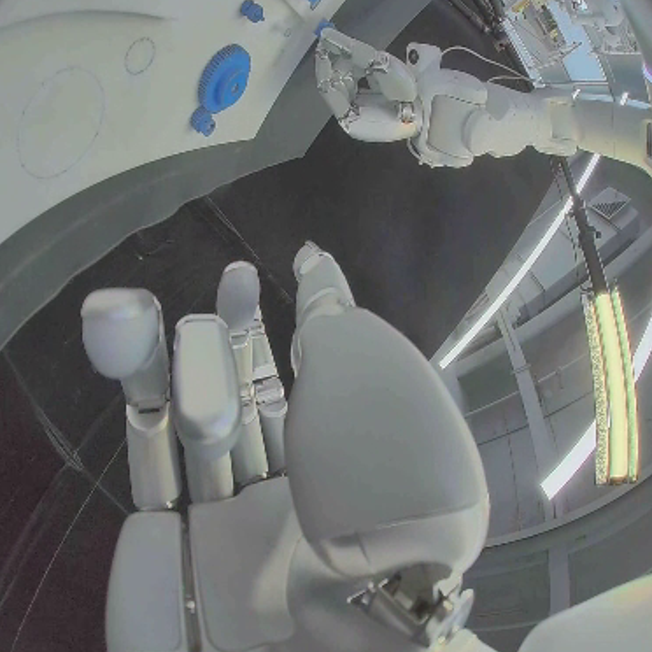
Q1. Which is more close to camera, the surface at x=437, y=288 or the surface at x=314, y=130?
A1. The surface at x=314, y=130.

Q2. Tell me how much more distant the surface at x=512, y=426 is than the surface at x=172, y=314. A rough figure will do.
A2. 150 cm.

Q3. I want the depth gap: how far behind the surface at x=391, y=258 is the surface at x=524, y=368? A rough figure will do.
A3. 90 cm.

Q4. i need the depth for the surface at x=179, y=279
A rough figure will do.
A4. 68 cm.

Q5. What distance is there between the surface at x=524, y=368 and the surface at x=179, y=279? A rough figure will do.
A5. 288 cm.

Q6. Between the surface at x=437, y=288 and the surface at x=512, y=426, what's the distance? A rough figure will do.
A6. 214 cm.

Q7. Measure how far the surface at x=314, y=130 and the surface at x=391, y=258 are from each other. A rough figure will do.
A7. 62 cm.

